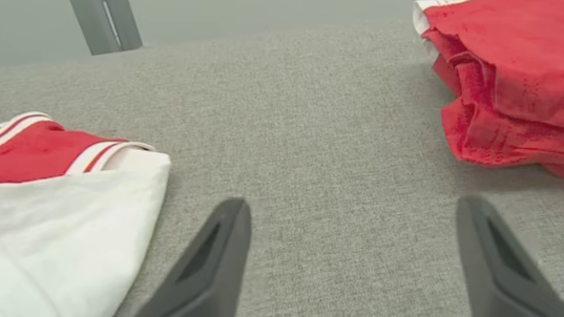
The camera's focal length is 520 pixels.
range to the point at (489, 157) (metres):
0.231
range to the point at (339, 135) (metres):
0.292
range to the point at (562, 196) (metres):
0.237
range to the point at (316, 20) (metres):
0.732
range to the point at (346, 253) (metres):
0.224
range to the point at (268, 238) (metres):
0.235
